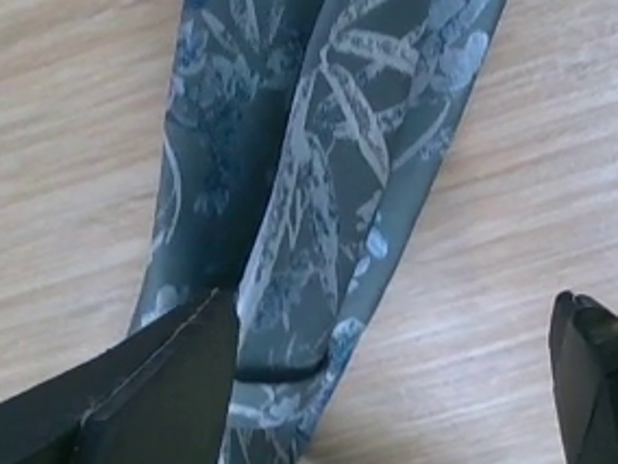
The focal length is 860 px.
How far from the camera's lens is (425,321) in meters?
0.22

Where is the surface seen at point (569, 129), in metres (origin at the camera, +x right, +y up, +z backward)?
(0.061, 0.024, -0.194)

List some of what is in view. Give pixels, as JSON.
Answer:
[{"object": "tie", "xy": [360, 14]}]

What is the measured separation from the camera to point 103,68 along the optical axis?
0.20 metres

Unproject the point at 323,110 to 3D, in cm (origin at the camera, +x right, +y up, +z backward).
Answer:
(0.3, 2.4, -17.0)

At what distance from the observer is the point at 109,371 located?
0.10m

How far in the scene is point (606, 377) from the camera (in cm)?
11.0

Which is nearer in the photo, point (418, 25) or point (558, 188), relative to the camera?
point (418, 25)

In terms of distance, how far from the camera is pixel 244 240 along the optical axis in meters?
0.19

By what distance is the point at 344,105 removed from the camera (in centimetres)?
17.2

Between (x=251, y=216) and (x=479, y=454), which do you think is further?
(x=479, y=454)

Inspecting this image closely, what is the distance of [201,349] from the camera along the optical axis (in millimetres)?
123

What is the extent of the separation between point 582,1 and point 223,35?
0.08 m

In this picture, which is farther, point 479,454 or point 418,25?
point 479,454

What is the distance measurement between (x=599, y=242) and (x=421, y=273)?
0.04 m

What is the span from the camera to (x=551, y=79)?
0.19 metres

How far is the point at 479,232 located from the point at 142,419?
0.410ft

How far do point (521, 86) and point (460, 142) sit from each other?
0.02 meters
